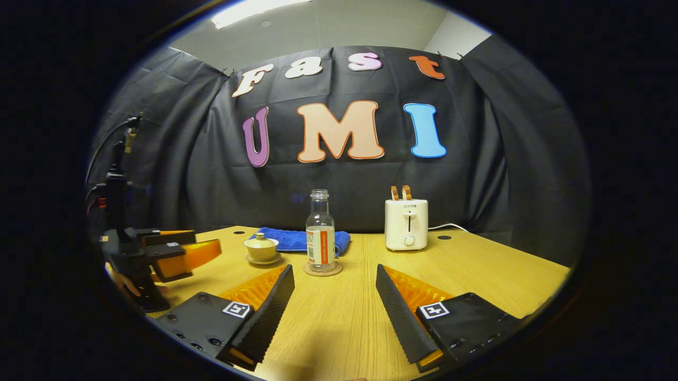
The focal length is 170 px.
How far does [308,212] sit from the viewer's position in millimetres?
785

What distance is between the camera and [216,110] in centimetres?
70.1

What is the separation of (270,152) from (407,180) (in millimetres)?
678

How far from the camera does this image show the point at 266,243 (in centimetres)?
38.7

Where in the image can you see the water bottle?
(320, 231)

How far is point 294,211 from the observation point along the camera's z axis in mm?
794

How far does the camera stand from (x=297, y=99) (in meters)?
0.753

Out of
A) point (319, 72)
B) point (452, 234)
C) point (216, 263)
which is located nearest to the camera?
point (216, 263)

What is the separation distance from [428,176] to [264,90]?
1048 mm

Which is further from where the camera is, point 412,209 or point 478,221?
point 478,221

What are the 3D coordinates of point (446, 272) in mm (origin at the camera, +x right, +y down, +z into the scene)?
(260, 215, 314)

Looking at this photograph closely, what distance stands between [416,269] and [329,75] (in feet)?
3.514

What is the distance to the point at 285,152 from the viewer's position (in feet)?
2.547

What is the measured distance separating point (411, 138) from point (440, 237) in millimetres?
514

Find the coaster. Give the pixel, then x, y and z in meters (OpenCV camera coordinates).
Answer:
(323,270), at (-0.040, 0.207, 0.371)

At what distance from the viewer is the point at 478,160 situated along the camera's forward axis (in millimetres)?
629

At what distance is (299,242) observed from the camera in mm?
536

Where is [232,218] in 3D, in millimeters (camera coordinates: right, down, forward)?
(-592, 147, 789)

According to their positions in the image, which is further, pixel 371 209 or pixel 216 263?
pixel 371 209
